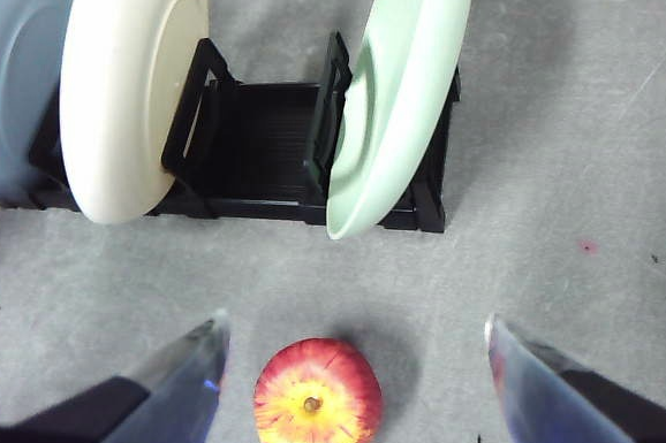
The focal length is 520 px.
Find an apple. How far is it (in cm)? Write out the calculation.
Location: (317, 391)
Endpoints: (255, 405), (381, 405)
Size in pixels = 381 - 255 = 126 px
Physical size ≈ 7.0 cm
Depth = focal length · physical size / size in pixels = 520 · 7.0 / 126 = 28.9 cm
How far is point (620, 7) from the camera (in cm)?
38.4
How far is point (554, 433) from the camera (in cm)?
9.9
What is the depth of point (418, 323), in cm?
33.6
